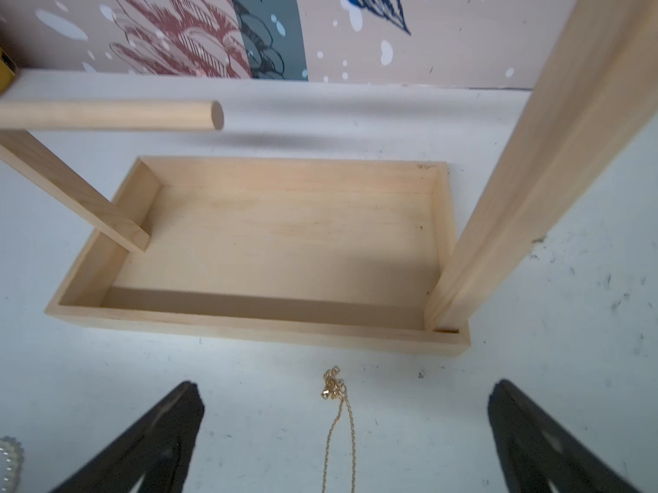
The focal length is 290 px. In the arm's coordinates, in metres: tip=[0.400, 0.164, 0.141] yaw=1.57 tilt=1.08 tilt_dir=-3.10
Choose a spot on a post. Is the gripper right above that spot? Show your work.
Post: pixel (12, 145)
Going straight down, the gripper lands at: (360, 424)
Gap right in the image ≈ -0.198 m
Gap up in the image ≈ 0.121 m
Image right, in the arm's axes = (cos(yaw), sin(yaw)) = (cos(1.57), sin(1.57)) = (0.001, 1.000)
Image up, in the arm's axes = (-sin(yaw), cos(yaw)) = (-1.000, 0.001)
Move = gap right × image right + gap up × image up = -0.198 × (0.001, 1.000) + 0.121 × (-1.000, 0.001) = (-0.121, -0.198) m
Target = tip + move = (0.400, 0.164) + (-0.121, -0.198) = (0.279, -0.034) m
Length of the move = √((-0.121)² + (-0.198)²) = 0.232 m
Lined up (within 0.02 m)? 0.232 ≥ 0.02, so no
